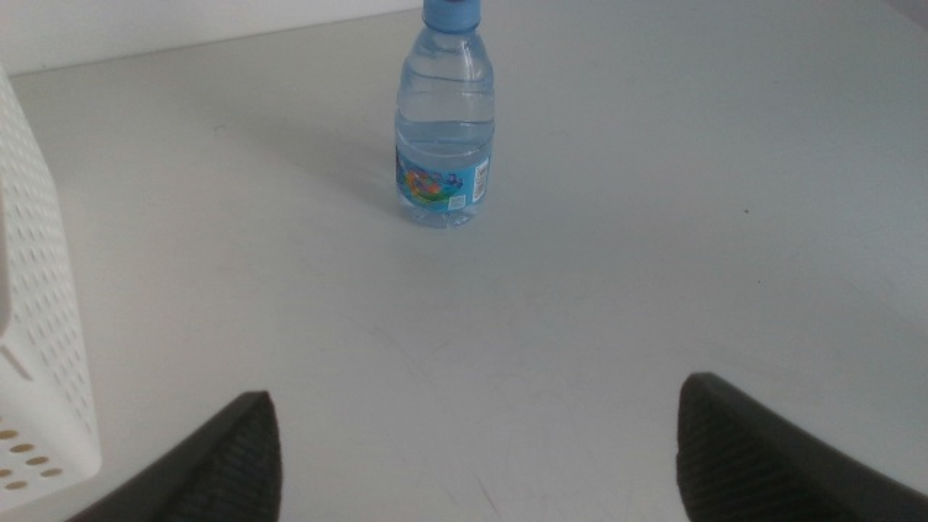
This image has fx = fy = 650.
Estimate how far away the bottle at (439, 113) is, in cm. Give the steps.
Real size ≈ 6.3 cm
Edges: (395, 113), (493, 113)
Size in pixels = 493 - 395 = 98 px
Distance = focal length · real size / size in pixels = 650 · 6.3 / 98 = 41.8 cm
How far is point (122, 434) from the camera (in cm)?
36.5
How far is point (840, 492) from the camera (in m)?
0.077
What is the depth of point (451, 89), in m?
0.388
